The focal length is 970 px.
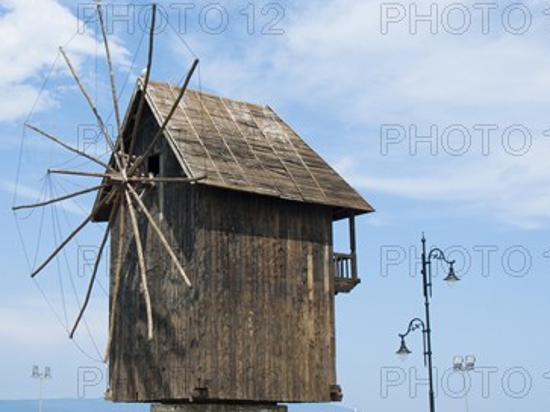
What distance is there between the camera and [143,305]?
26.8 meters

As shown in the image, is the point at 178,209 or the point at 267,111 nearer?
the point at 178,209

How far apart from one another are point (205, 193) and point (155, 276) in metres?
2.86

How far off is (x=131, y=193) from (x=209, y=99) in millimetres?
4175

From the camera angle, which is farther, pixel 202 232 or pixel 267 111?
pixel 267 111

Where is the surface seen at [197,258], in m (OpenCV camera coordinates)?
(-2.01, 1.36, 25.22)

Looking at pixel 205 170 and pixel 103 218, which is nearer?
pixel 205 170

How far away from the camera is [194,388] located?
24.7 m

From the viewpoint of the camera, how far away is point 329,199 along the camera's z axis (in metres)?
28.1

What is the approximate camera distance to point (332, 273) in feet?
92.0

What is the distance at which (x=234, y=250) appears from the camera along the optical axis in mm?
25755

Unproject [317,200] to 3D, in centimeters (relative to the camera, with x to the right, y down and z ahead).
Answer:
(120, -15, 2761)

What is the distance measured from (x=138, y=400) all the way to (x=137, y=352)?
1312mm

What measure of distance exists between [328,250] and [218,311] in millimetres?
4508

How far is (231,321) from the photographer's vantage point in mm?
25298

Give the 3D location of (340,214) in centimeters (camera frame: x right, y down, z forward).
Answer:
(195, 25, 2928)

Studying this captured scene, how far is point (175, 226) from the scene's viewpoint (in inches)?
1030

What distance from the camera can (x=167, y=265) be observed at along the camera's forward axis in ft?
85.5

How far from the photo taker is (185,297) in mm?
25232

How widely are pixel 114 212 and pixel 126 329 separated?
3460mm

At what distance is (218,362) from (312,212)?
5.49 metres
